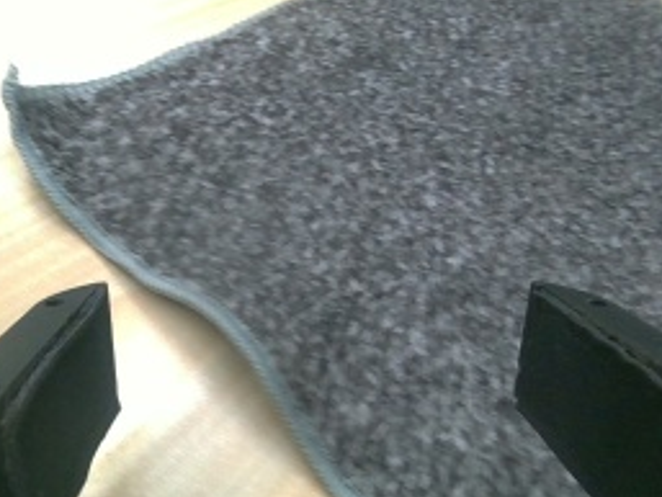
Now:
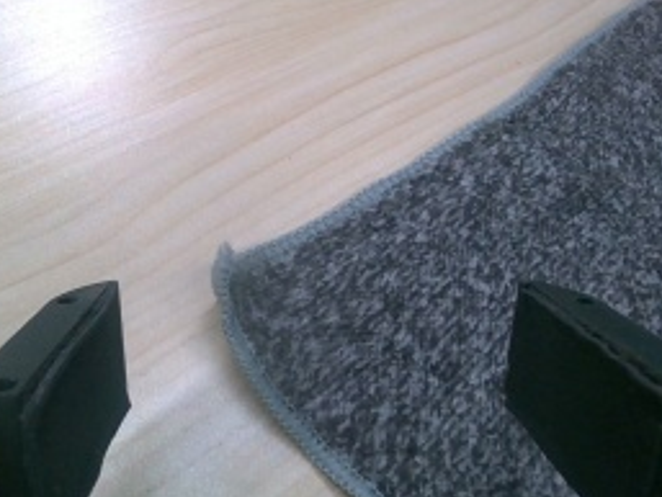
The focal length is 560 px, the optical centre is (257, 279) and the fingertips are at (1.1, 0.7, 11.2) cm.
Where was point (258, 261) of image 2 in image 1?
[56, 93]
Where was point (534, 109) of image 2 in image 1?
out of view
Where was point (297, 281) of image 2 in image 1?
[96, 115]
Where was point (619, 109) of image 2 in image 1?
out of view
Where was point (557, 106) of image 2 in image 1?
out of view
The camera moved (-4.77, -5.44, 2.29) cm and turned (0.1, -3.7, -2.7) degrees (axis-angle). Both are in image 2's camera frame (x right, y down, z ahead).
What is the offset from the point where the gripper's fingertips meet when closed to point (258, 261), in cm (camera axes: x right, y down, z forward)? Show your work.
Match in image 1: (56, 93)
Lens distortion: small
Corrected for the turn = (56, 93) rotated by (-0.1, 3.7, 2.7) degrees = (105, 90)
Disparity in y = 90 - 261 = -171 px
Pixels from centre = 90 - 279 = -189 px
Depth = (focal length * move down - pixels from centre * move ahead) / disparity = (560 * (-5.44) - (-189) * 2.29) / (-171) = (-3046.4 - (-432.81)) / (-171) = -2613.59 / (-171) = 15.3 cm
Right of the camera = (x - centre x) * depth / focal length = (258 - 257) * 15.3 / 560 = 0.0 cm
Down from the camera = (y - centre y) * depth / focal length = (261 - 279) * 15.3 / 560 = -0.5 cm
Offset = (right, down, depth) - fingertips = (0.0, -0.5, 15.3) - (1.1, 0.7, 11.2) = (-1.1, -1.2, 4.1) cm
Between the fingers? no
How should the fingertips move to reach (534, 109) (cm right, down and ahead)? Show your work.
Match in image 1: out of view, so can't triangulate
Depth by eye ~ 19.8 cm
Right of the camera = (x - centre x) * depth / focal length = (534 - 257) * 19.8 / 560 = 9.8 cm
Down from the camera = (y - centre y) * depth / focal length = (109 - 279) * 19.8 / 560 = -6.0 cm
Offset = (right, down, depth) - fingertips = (9.8, -6.0, 19.8) - (1.1, 0.7, 11.2) = (8.7, -6.7, 8.6) cm
Between the fingers? no
